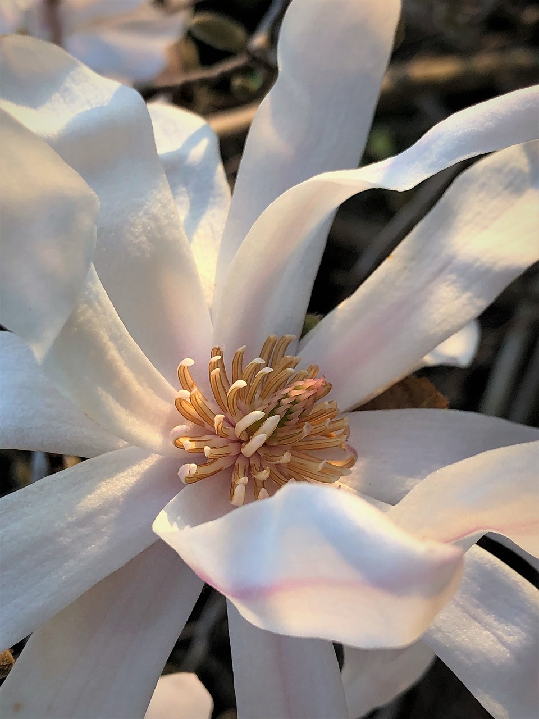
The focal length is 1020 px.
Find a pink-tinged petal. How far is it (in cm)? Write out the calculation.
Position in the image: (320, 568)
Opposite edges: (154, 527), (449, 596)
Span in the image = sqrt((449 - 154)^2 + (596 - 527)^2) = 303 px
True span: about 2.9 cm
Distance from the camera = focal length * true span / span in the image = 1020 * 2.9 / 303 = 9.8 cm
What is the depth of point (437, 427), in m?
0.134
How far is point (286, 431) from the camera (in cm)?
13.4
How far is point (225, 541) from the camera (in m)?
0.103
